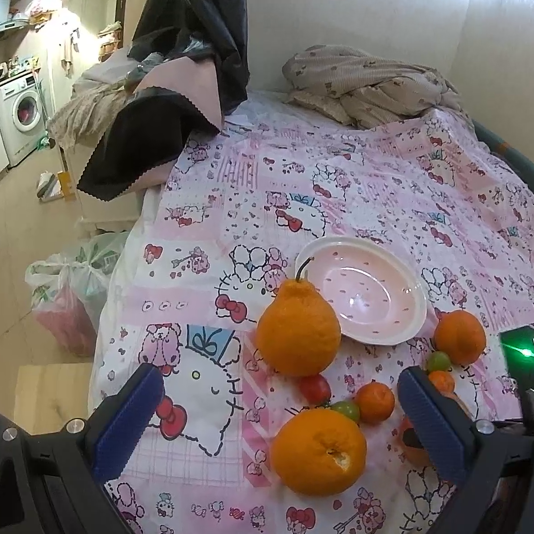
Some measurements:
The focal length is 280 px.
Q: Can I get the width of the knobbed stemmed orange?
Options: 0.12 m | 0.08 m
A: 0.08 m
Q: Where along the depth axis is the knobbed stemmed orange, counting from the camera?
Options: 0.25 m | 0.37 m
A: 0.25 m
